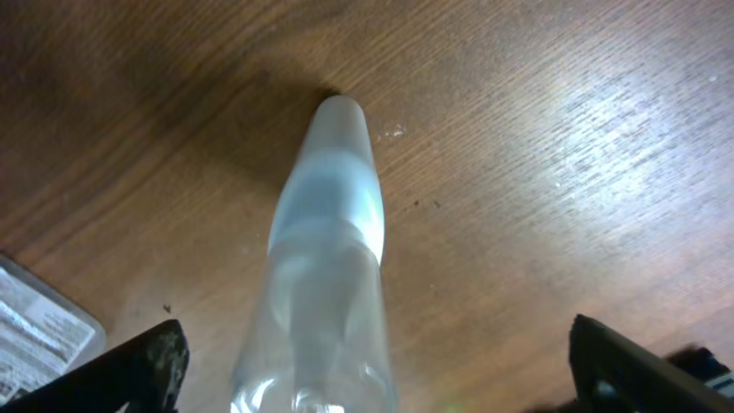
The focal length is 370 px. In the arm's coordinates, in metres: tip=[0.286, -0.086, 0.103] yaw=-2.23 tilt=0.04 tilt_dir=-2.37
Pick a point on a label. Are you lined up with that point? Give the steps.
Label: pixel (44, 333)
Going straight down, the gripper lands at: (356, 181)
Gap right in the picture ~ -0.168 m
Gap up in the picture ~ -0.074 m
Picture right, in the arm's axes = (cos(yaw), sin(yaw)) = (cos(-2.23), sin(-2.23)) = (-0.612, -0.790)
Picture up, in the arm's axes = (-sin(yaw), cos(yaw)) = (0.790, -0.612)
Move = gap right * picture right + gap up * picture up = -0.168 * (-0.612, -0.790) + (-0.074) * (0.790, -0.612) = (0.044, 0.178) m
New position = tip + move = (0.286, -0.086) + (0.044, 0.178) = (0.330, 0.092) m
Length of the move = sqrt(0.044**2 + 0.178**2) = 0.183 m
Lined up (within 0.02 m)? 0.183 >= 0.02, so no
